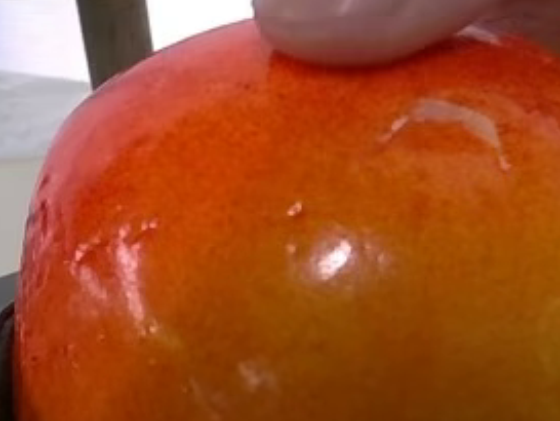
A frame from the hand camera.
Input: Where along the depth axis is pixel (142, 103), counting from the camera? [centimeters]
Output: 7.2 cm
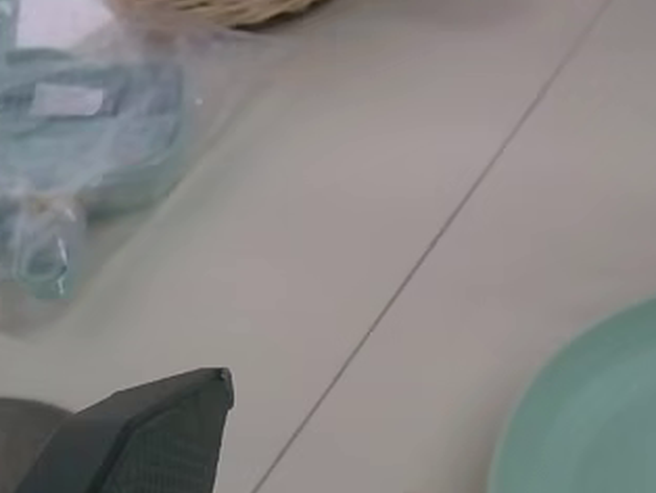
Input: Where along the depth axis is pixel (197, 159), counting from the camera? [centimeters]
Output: 48.3 cm
